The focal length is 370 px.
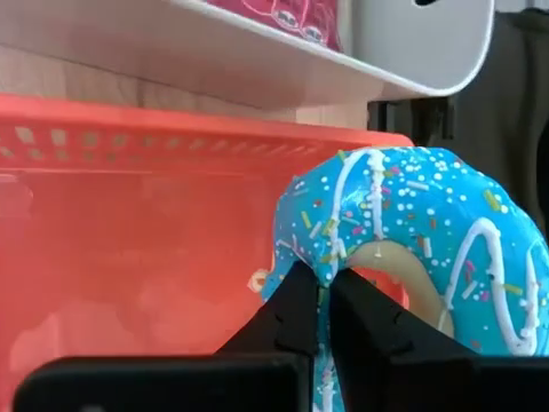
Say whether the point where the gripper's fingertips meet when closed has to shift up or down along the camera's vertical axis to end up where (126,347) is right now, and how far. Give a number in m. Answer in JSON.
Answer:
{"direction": "down", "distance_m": 0.035}

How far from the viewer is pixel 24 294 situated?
0.13 metres

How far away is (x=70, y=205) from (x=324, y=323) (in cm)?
9.7

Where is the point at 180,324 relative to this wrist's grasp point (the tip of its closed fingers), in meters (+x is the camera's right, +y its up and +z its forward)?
(-0.051, -0.028, 0.043)

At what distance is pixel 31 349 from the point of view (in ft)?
0.42

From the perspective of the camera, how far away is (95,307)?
0.450ft

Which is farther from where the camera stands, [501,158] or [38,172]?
[501,158]

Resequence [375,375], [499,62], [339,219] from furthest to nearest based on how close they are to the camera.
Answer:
[499,62] → [339,219] → [375,375]

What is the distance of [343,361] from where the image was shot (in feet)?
0.27

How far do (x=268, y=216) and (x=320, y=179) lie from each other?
0.07 metres

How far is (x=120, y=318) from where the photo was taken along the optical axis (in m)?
0.14

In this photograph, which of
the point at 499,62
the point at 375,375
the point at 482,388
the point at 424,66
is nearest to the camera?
the point at 482,388

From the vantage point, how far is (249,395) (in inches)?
1.42

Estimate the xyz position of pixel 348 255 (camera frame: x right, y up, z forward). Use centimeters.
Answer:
(1.9, -1.3, 9.5)

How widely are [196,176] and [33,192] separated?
0.06 meters

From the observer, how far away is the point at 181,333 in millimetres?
153

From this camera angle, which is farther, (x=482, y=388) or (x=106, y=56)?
(x=106, y=56)

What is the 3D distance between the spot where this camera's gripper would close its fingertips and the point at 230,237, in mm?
60

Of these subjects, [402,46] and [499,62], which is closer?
[402,46]

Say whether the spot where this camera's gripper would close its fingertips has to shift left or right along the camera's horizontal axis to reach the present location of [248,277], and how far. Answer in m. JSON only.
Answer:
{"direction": "left", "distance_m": 0.024}

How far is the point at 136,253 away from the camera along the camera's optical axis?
0.14 m

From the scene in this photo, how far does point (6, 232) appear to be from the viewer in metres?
0.12

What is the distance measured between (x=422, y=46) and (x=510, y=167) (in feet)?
1.44

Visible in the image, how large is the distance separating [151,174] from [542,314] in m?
0.13

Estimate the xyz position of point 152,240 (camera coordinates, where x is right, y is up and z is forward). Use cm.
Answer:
(-4.7, -1.4, 14.5)

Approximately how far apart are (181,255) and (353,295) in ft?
0.29

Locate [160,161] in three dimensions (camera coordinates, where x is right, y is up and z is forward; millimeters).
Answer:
(-41, 16, 133)
